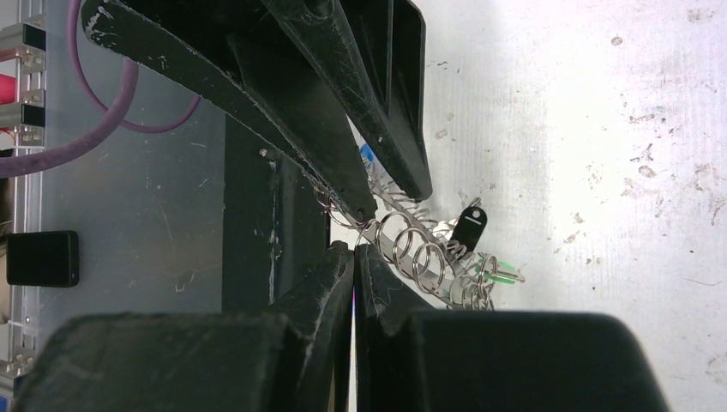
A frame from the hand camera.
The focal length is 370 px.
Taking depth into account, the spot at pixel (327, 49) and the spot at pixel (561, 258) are 25.6 centimetres apart.
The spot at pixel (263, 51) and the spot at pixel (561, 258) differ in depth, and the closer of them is the spot at pixel (263, 51).
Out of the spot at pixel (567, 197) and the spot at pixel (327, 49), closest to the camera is the spot at pixel (327, 49).
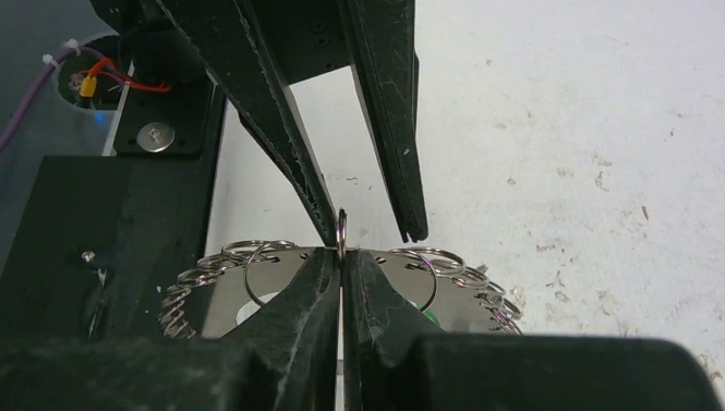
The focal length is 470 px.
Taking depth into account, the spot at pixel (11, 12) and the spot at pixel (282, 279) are 47.9 centimetres apart.
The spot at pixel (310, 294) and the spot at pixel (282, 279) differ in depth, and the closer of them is the spot at pixel (310, 294).
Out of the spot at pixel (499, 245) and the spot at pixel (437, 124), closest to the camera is the spot at pixel (499, 245).
